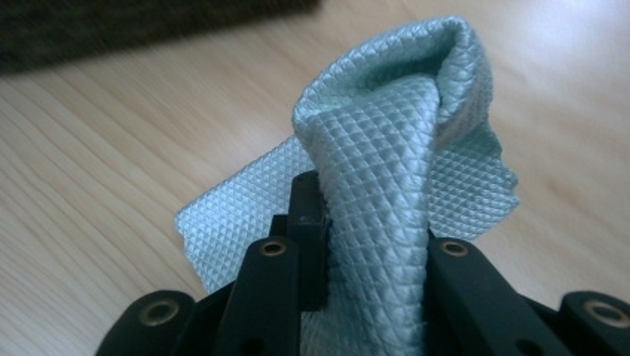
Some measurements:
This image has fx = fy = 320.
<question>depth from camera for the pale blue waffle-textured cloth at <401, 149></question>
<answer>Maybe 7.5 cm.</answer>
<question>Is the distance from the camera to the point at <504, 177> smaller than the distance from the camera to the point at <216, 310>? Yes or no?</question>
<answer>no</answer>
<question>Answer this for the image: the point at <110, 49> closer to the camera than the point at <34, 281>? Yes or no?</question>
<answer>no</answer>
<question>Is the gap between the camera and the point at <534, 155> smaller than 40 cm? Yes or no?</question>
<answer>yes</answer>
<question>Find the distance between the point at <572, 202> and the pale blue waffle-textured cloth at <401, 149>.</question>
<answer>About 14.0 cm, straight-line.</answer>
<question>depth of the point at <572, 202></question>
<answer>About 16.1 cm.</answer>
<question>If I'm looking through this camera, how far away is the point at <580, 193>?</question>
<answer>Its depth is about 16.2 cm.</answer>
